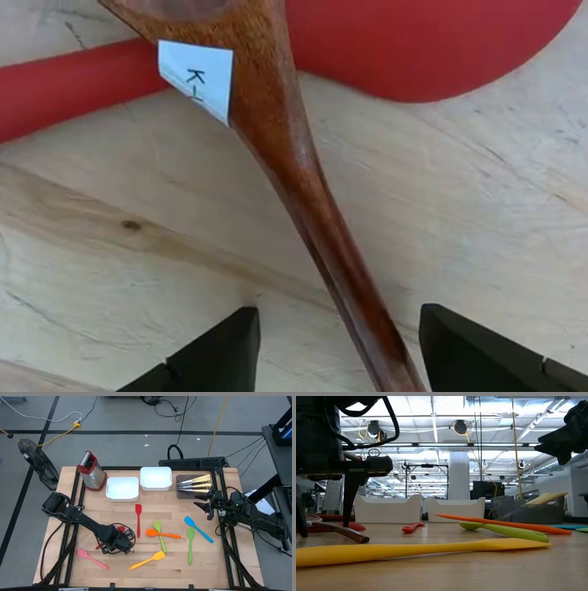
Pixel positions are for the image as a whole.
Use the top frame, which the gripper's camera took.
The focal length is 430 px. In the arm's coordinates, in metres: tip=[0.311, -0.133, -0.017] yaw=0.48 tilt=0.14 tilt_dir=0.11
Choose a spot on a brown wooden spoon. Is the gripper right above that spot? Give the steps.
Brown wooden spoon: at (304, 200)
Spot straight below the gripper: (334, 319)
Error right in the picture ≈ -0.010 m
Error up in the picture ≈ 0.037 m
Picture right, in the arm's axes = (cos(yaw), sin(yaw)) = (cos(0.48), sin(0.48)) = (0.887, 0.462)
Picture up, in the arm's axes = (-sin(yaw), cos(yaw)) = (-0.462, 0.887)
Move = error right × picture right + error up × picture up = -0.010 × (0.887, 0.462) + 0.037 × (-0.462, 0.887) = (-0.026, 0.028) m
New position = tip + move = (0.311, -0.133) + (-0.026, 0.028) = (0.285, -0.105) m
Length of the move = √((-0.026)² + 0.028²) = 0.038 m
Lined up (within 0.02 m)? 0.038 ≥ 0.02, so no
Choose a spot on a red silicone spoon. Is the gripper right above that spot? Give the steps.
Red silicone spoon: at (424, 48)
Spot straight below the gripper: (334, 319)
Error right in the picture ≈ 0.014 m
Error up in the picture ≈ 0.063 m
Picture right, in the arm's axes = (cos(yaw), sin(yaw)) = (cos(0.48), sin(0.48)) = (0.887, 0.462)
Picture up, in the arm's axes = (-sin(yaw), cos(yaw)) = (-0.462, 0.887)
Move = error right × picture right + error up × picture up = 0.014 × (0.887, 0.462) + 0.063 × (-0.462, 0.887) = (-0.017, 0.062) m
New position = tip + move = (0.311, -0.133) + (-0.017, 0.062) = (0.294, -0.071) m
Length of the move = √((-0.017)² + 0.062²) = 0.064 m
Lined up (within 0.02 m)? 0.064 ≥ 0.02, so no
